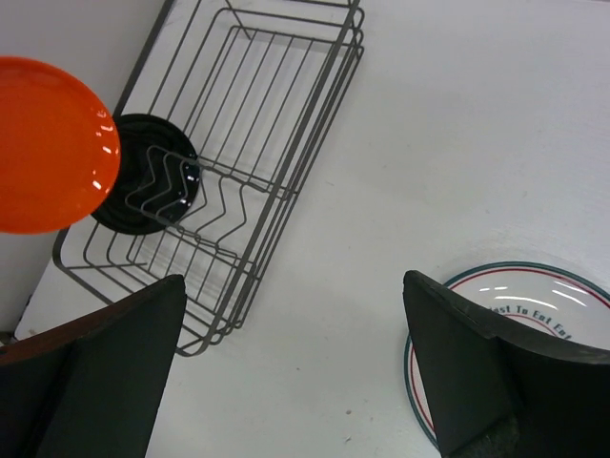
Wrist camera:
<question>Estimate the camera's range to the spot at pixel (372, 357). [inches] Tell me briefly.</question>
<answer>15.5 in, roughly.</answer>
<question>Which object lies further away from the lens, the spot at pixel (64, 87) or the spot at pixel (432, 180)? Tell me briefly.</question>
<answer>The farther one is the spot at pixel (432, 180).</answer>
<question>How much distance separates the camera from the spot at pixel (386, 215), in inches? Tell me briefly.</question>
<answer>The camera is 16.4 in from the spot at pixel (386, 215).</answer>
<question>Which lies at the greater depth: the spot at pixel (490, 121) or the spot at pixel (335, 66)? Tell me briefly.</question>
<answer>It would be the spot at pixel (335, 66).</answer>
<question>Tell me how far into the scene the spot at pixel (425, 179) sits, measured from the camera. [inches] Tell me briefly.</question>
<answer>Somewhere near 16.0 in.</answer>
